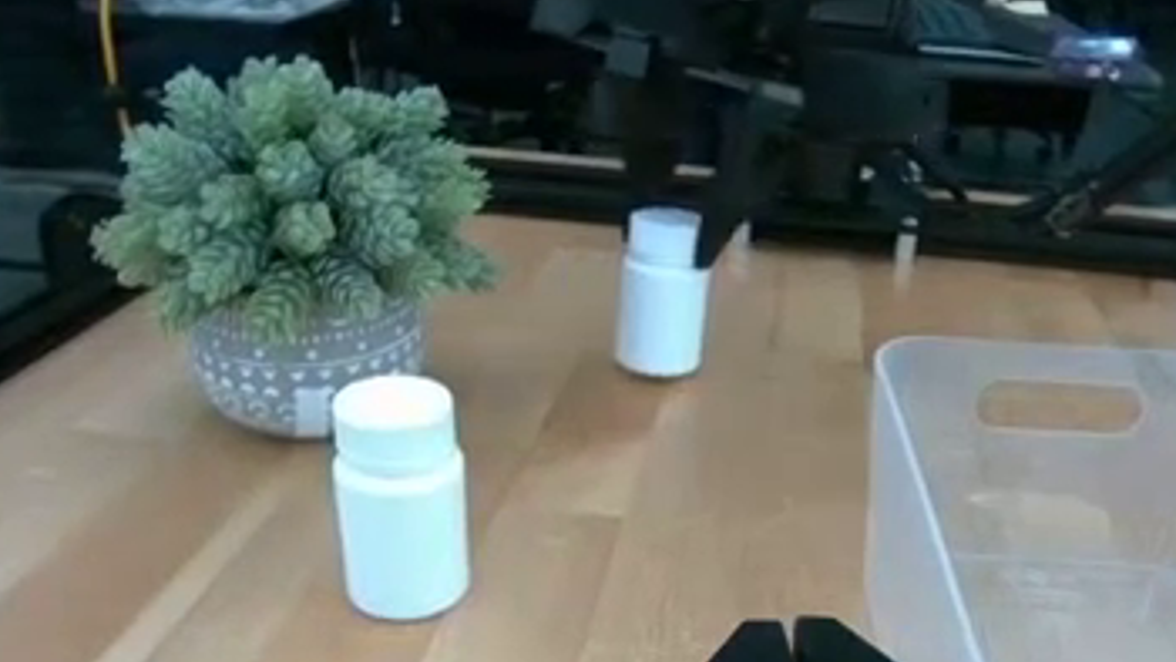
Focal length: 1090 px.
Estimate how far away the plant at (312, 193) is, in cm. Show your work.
Physical size ~ 15.0 cm
Edges: (96, 228), (475, 168)
Size in pixels = sqrt((475 - 96)**2 + (228 - 168)**2) = 384 px
Depth = focal length * physical size / size in pixels = 1090 * 15.0 / 384 = 42.6 cm
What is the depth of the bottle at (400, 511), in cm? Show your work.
Physical size ~ 7.9 cm
Edges: (395, 377), (405, 618)
Size in pixels = sqrt((405 - 395)**2 + (618 - 377)**2) = 241 px
Depth = focal length * physical size / size in pixels = 1090 * 7.9 / 241 = 35.7 cm
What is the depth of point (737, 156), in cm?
46.1
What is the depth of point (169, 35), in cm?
206.6
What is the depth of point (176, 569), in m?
0.38
